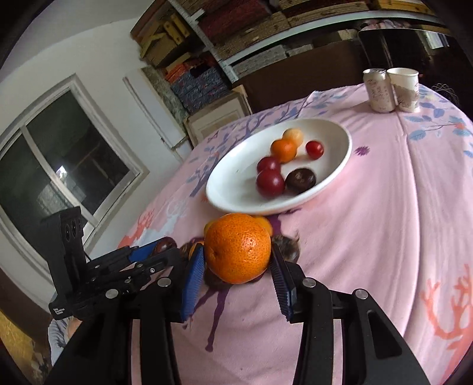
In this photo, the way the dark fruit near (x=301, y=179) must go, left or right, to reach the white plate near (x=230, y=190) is left.
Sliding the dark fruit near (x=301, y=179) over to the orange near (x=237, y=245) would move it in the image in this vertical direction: down.
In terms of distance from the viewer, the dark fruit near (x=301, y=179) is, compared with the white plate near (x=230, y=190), closer.
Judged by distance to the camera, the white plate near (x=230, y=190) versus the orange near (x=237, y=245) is farther.
